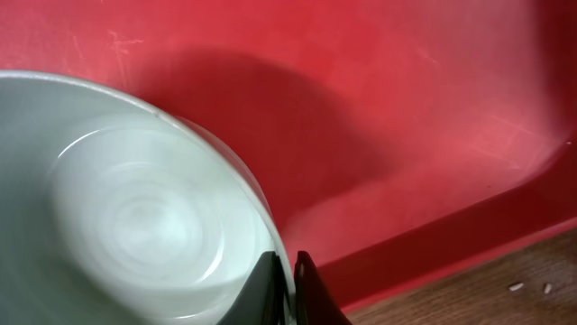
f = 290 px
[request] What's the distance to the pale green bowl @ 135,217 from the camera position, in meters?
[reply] It's roughly 0.112 m from the lens.
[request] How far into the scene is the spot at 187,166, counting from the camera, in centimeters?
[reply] Close to 10.5 cm.
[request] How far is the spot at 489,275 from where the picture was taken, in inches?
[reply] About 5.1 in from the camera.
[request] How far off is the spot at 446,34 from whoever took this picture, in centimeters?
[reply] 10.0 cm or so.
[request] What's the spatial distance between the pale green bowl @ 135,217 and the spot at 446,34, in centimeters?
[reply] About 13.1 cm.
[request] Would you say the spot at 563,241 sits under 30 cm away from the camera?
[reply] Yes.
